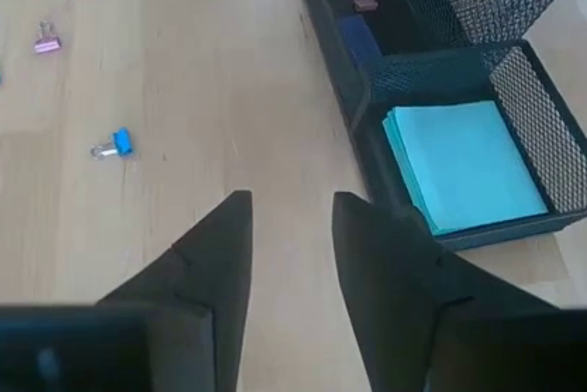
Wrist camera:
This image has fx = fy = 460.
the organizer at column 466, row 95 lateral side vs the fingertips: Right.
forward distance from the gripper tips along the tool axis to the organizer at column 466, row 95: 189mm.
